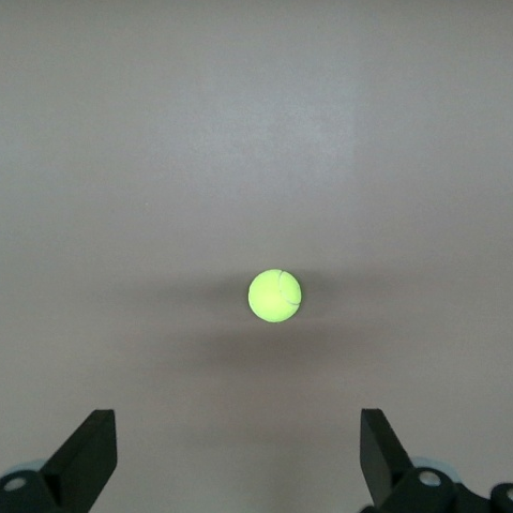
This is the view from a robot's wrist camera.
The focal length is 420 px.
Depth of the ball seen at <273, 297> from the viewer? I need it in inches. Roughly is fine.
19 in or so.
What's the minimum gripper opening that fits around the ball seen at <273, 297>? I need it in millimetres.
I'd say 64 mm.
